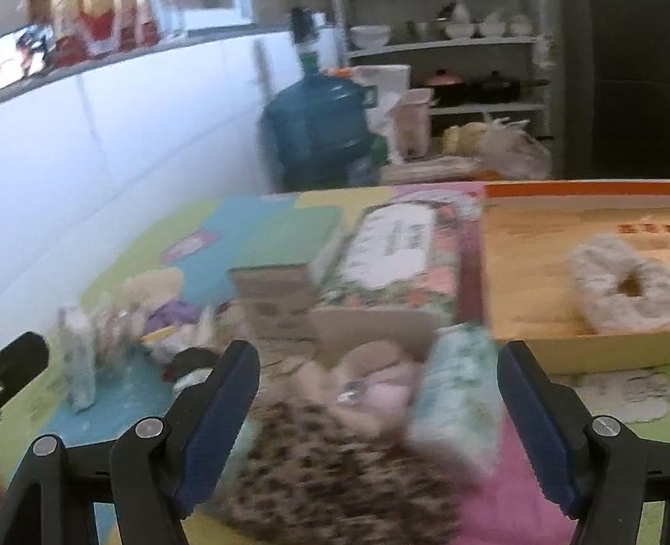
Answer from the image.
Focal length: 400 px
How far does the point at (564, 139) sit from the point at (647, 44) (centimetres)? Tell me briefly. Just about 78.7 cm.
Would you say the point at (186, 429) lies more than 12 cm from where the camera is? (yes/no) no
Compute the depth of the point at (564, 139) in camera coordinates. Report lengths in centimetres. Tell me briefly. 187.5 cm from the camera.
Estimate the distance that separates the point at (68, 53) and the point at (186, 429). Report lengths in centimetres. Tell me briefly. Somewhere around 54.8 cm.
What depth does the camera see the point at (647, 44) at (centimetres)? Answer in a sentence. That's 114.3 cm.
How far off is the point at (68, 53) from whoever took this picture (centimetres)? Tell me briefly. 38.2 cm or so.
